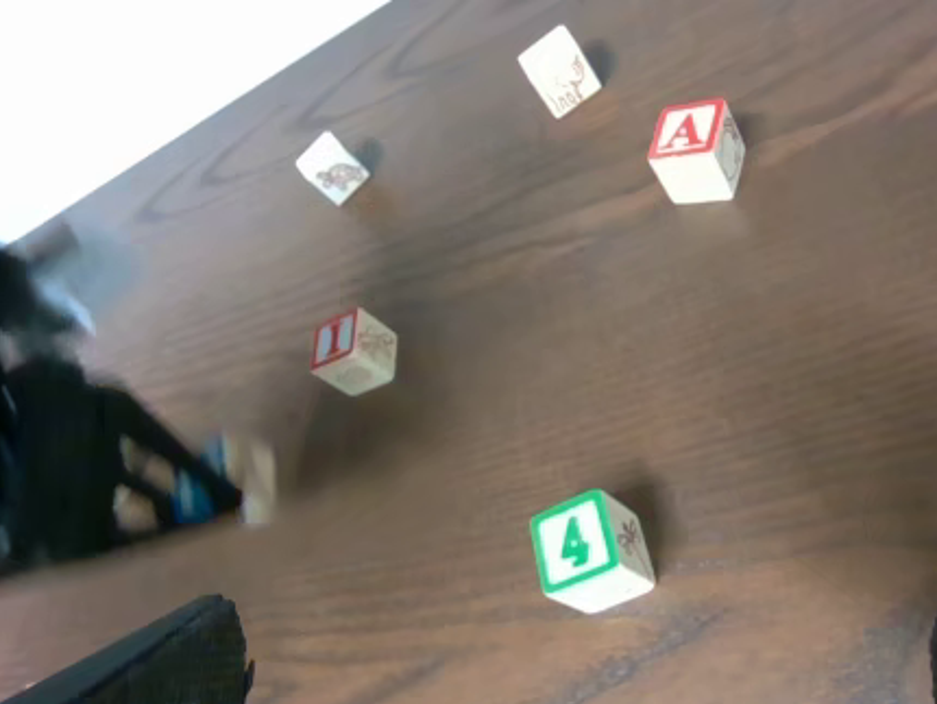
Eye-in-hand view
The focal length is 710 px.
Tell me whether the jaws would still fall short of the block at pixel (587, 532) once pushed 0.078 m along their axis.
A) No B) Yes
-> B)
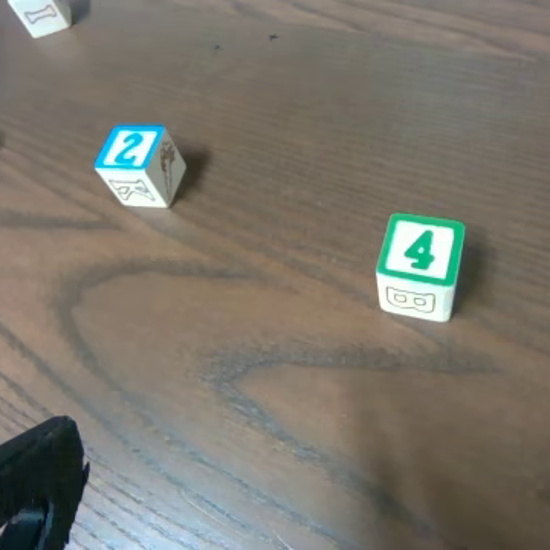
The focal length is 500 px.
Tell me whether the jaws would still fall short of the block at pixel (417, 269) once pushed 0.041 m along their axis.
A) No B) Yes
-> B)
